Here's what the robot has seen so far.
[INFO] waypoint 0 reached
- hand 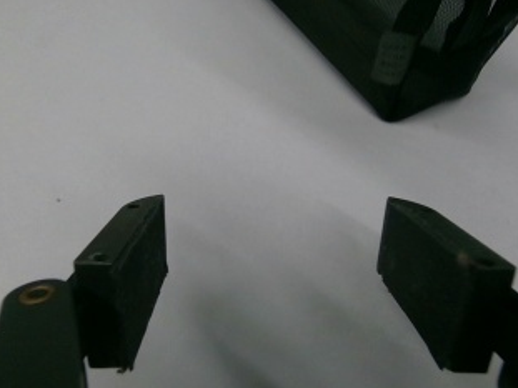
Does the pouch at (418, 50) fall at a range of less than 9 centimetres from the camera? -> no
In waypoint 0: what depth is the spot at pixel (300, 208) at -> About 13.7 centimetres from the camera.
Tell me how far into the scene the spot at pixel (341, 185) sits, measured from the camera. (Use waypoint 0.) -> 14.3 centimetres or so.
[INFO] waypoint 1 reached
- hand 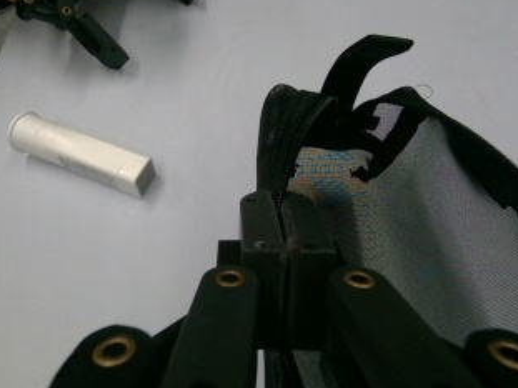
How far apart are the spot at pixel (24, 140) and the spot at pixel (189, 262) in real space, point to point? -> Roughly 12.6 centimetres.
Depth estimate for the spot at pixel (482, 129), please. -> 24.6 centimetres from the camera.
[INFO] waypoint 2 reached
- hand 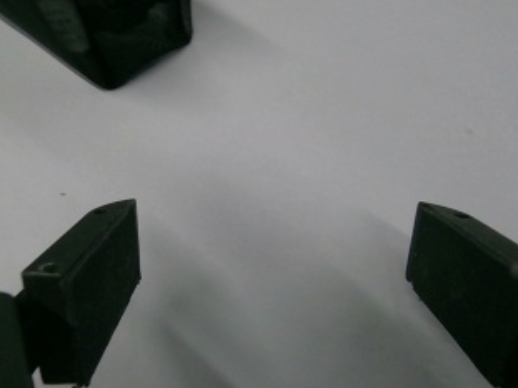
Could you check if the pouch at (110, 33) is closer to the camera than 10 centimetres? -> no
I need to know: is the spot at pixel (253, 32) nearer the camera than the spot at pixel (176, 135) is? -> no
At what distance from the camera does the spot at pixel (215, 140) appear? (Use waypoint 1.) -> That's 23.7 centimetres.
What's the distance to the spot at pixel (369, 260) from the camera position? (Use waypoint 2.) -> 12.2 centimetres from the camera.
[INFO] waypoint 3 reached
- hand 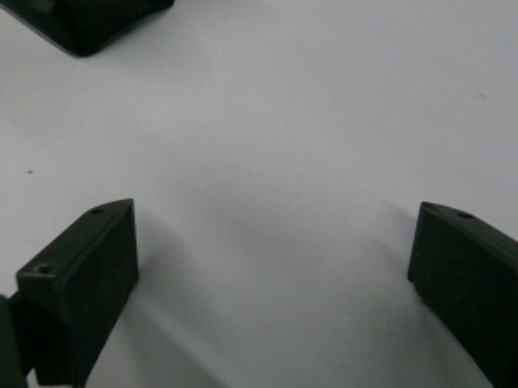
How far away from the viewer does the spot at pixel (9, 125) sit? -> 12.3 centimetres.
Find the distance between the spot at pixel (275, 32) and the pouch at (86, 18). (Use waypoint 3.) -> 7.5 centimetres
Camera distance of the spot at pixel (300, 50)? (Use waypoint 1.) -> Somewhere near 28.3 centimetres.
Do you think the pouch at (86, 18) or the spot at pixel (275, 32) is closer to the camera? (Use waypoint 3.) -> I'd say the pouch at (86, 18).
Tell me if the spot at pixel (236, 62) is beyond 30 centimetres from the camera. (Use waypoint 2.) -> no
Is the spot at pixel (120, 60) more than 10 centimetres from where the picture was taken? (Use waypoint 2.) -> yes
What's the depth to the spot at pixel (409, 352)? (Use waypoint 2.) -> I'd estimate 10.8 centimetres.
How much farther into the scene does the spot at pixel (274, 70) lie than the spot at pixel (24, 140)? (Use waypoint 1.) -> Roughly 6.2 centimetres.
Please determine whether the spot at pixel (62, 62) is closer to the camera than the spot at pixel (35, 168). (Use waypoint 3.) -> no
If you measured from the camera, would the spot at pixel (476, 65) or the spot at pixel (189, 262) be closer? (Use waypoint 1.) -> Going with the spot at pixel (189, 262).
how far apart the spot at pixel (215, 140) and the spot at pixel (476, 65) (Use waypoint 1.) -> My estimate is 20.4 centimetres.
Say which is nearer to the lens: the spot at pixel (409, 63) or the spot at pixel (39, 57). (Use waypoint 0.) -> The spot at pixel (409, 63) is nearer the lens.
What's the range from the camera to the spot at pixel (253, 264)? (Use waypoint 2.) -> I'd say 11.9 centimetres.
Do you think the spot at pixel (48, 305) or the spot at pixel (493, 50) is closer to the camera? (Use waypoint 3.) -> The spot at pixel (48, 305), I think.
